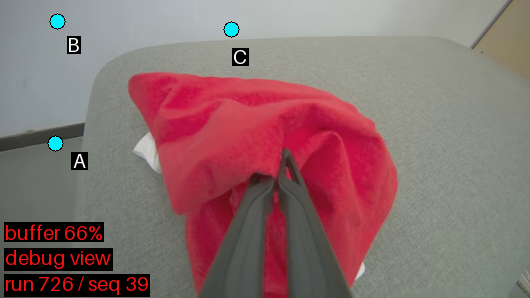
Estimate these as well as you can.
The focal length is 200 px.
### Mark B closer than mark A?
Yep.

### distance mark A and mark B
37.1 cm.

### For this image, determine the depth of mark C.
53.9 cm.

